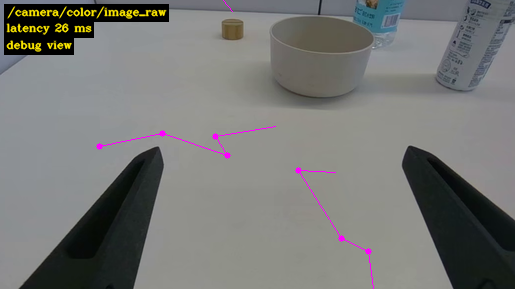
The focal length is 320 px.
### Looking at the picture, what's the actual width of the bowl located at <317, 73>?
about 4.1 inches

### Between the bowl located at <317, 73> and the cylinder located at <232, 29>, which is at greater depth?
the cylinder

